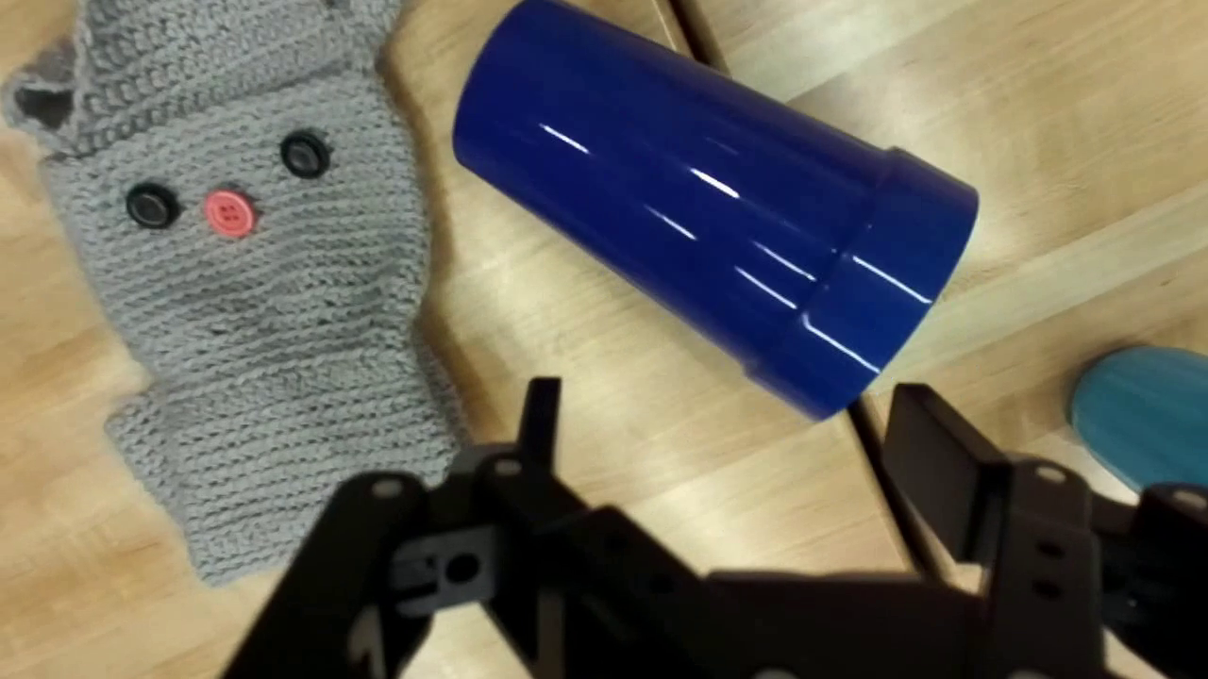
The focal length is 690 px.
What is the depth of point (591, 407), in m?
0.310
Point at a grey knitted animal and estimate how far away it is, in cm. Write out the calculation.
Position in the image: (275, 312)
Edge pixels: (100, 299), (428, 251)
Apparent span = sqrt((428 - 100)^2 + (299 - 251)^2) = 331 px
Physical span ≈ 13.5 cm
Distance from the camera = focal length * physical span / apparent span = 690 * 13.5 / 331 = 28.1 cm
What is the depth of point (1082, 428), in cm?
29.2
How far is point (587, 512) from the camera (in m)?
0.098
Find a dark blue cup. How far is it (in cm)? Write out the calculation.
Position in the image: (698, 189)
Edge pixels: (476, 61), (922, 321)
Apparent span = sqrt((922 - 476)^2 + (321 - 61)^2) = 516 px
Physical span ≈ 14.6 cm
Distance from the camera = focal length * physical span / apparent span = 690 * 14.6 / 516 = 19.5 cm
